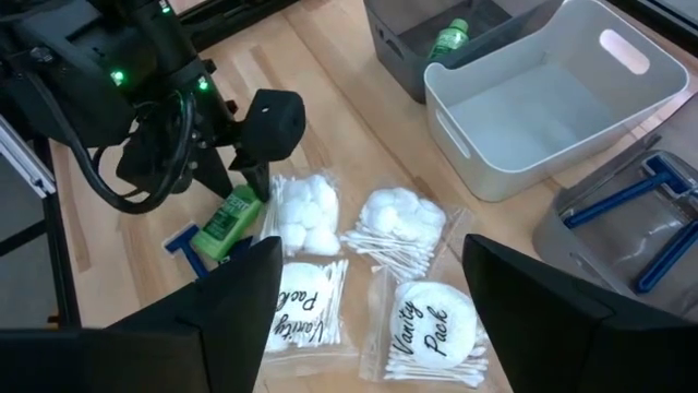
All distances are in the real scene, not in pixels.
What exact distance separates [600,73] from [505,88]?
0.303 feet

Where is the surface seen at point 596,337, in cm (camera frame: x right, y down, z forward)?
(4.4, 2.6, 6.3)

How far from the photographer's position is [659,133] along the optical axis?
33.4 cm

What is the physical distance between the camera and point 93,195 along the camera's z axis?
437mm

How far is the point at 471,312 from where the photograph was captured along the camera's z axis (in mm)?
293

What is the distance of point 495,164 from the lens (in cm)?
37.5

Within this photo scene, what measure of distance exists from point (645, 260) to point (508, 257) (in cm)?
31.8

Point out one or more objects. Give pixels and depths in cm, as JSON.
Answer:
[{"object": "packets", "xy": [404, 218], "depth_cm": 34.4}]

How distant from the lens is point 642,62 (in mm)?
327

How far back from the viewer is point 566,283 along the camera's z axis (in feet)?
0.247

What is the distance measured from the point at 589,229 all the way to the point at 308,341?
0.278 m

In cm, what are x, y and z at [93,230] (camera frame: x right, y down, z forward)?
(-30.0, 4.2, 41.5)

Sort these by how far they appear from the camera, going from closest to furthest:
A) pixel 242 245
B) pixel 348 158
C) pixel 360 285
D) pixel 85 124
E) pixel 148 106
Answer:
pixel 85 124, pixel 148 106, pixel 360 285, pixel 242 245, pixel 348 158

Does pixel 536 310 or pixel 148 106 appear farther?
pixel 148 106

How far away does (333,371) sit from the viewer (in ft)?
1.030

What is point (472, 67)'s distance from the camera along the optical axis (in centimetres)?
37.1

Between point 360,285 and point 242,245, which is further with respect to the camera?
point 242,245

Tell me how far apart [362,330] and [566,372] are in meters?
0.269
